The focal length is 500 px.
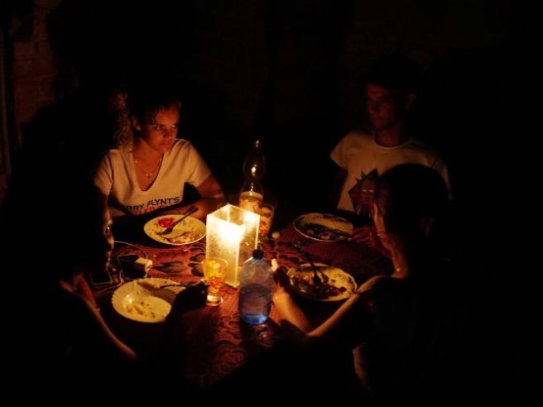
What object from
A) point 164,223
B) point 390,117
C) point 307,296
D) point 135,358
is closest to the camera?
point 135,358

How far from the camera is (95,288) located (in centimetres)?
222

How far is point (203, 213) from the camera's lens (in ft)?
10.1

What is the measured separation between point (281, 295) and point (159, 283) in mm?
566

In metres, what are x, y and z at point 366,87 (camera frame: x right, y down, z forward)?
(0.64, -0.78, 3.39)

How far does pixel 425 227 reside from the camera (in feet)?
7.92

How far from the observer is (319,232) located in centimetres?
294

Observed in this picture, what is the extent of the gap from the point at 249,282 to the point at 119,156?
1.57m

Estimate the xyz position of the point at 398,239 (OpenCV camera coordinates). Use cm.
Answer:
(59, 17, 234)

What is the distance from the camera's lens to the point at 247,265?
2091 mm

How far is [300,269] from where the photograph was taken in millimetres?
2534

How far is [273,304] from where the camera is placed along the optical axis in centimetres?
223

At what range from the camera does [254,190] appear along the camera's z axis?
2960 millimetres

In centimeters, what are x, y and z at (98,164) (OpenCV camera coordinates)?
(-109, -25, 314)

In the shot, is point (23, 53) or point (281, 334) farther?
point (23, 53)

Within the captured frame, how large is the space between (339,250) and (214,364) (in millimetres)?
1187

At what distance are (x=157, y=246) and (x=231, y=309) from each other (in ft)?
2.26

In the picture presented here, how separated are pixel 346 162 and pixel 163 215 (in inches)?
60.2

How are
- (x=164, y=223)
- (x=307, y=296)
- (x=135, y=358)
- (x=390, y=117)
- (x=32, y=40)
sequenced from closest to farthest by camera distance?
(x=135, y=358) → (x=307, y=296) → (x=164, y=223) → (x=390, y=117) → (x=32, y=40)

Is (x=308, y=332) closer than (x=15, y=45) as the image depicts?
Yes

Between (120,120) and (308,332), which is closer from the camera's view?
(308,332)

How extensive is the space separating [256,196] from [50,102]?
247 centimetres

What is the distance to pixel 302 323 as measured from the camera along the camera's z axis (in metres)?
2.08
